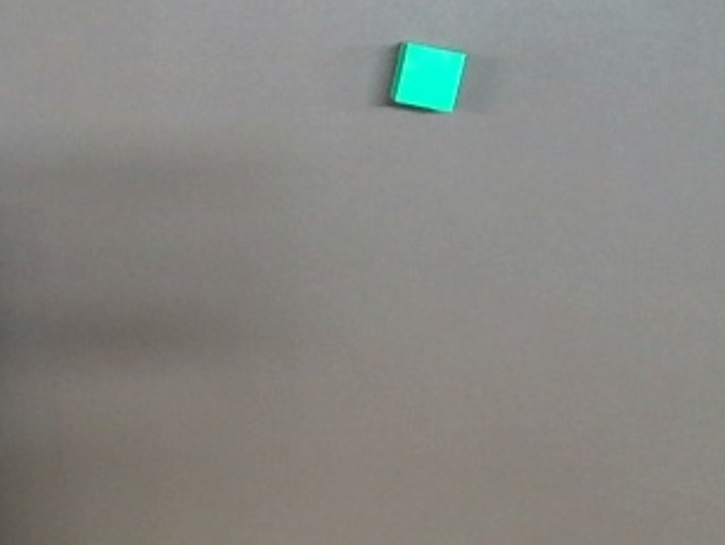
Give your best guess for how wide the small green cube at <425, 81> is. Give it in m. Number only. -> 0.039
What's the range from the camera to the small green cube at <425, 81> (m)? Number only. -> 0.545
